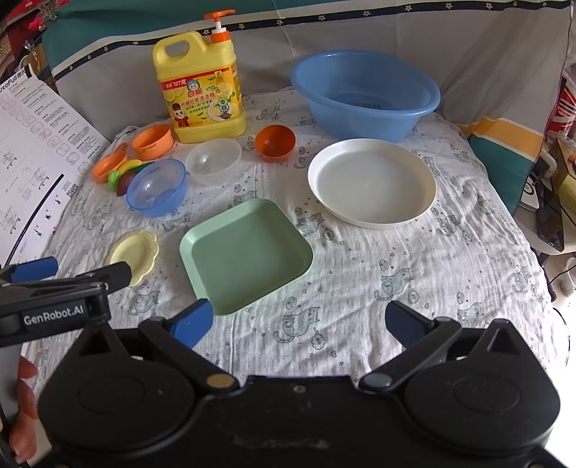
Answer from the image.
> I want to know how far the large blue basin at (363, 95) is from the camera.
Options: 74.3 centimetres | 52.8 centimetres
52.8 centimetres
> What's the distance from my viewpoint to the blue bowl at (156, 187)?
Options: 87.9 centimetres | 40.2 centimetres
40.2 centimetres
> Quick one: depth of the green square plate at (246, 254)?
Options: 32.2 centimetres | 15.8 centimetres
32.2 centimetres
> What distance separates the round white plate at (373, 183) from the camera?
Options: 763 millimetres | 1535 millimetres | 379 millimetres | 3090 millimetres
379 millimetres
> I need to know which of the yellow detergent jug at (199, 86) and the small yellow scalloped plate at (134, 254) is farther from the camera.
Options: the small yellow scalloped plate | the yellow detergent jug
the yellow detergent jug
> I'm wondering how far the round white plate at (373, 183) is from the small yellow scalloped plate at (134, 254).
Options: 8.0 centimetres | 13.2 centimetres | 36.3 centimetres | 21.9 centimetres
36.3 centimetres
